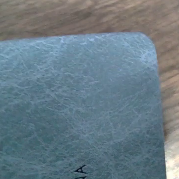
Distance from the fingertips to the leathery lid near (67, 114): 3.9 cm.
